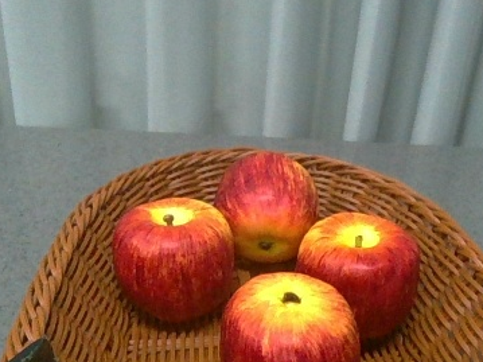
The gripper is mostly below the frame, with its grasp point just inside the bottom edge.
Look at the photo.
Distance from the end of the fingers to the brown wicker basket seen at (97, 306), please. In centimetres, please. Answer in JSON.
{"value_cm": 21.8}
